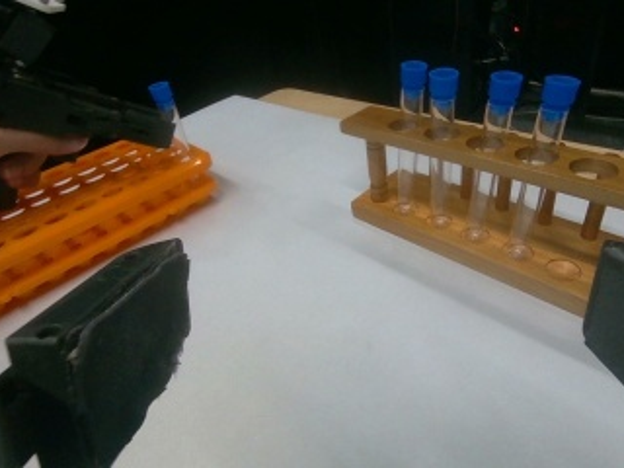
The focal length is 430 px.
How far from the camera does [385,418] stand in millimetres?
212

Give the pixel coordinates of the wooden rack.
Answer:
(554, 194)

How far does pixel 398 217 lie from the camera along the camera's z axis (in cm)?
32.0

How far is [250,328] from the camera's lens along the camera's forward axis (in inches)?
10.96

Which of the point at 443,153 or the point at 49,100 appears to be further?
the point at 49,100

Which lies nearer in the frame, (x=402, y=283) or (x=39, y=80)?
(x=402, y=283)

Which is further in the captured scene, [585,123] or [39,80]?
[585,123]

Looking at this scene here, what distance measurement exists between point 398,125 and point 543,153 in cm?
9.9

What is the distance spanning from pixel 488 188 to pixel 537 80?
202.5cm

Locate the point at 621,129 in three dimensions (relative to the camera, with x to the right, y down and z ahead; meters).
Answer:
(1.231, -0.416, 1.590)

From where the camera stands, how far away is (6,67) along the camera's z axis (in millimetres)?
299

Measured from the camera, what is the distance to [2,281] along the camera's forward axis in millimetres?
329

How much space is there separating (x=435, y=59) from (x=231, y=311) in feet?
4.856

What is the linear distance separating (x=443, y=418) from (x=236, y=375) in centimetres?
11.8

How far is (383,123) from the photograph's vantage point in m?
0.289

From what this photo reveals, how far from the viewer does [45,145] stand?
31.7 centimetres

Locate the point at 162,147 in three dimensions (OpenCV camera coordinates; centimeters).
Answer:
(-12.5, -7.3, 36.7)

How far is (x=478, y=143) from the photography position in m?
0.254
